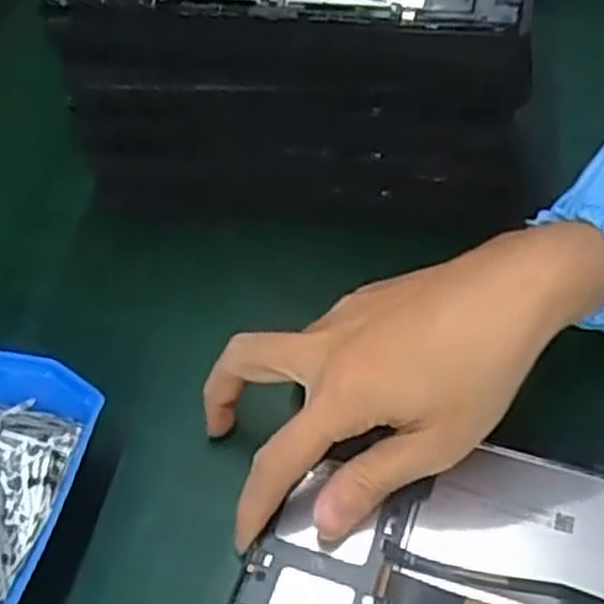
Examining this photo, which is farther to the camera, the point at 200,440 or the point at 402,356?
the point at 200,440

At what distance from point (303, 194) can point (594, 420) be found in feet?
0.66

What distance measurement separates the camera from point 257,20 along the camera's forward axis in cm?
38.1

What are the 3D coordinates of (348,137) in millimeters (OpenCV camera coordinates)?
(25, -90, 437)

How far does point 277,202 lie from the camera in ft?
1.58

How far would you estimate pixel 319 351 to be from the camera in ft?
1.17

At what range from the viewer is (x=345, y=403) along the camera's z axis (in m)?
0.34

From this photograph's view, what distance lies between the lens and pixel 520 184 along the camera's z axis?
0.45 metres

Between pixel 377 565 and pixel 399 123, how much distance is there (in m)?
0.22

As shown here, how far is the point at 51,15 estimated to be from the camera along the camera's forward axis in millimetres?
410

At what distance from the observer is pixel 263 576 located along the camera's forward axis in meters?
0.35

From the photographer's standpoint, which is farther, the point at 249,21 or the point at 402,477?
the point at 249,21

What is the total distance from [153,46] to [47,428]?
197 mm

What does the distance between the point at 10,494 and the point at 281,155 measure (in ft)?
0.73

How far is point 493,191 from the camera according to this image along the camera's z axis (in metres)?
0.45

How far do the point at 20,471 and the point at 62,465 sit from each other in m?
0.02

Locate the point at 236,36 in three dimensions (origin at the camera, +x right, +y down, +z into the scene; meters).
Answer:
(-0.032, -0.131, 0.394)

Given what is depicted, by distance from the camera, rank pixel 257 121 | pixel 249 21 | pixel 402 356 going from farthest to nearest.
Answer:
pixel 257 121, pixel 249 21, pixel 402 356

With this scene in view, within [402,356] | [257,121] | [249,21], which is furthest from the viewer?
[257,121]

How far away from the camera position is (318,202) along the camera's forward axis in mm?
477

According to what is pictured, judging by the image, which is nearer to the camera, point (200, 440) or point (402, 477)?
point (402, 477)

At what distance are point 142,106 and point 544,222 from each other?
0.735 ft

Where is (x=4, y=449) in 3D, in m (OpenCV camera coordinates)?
(-0.138, 0.068, 0.382)
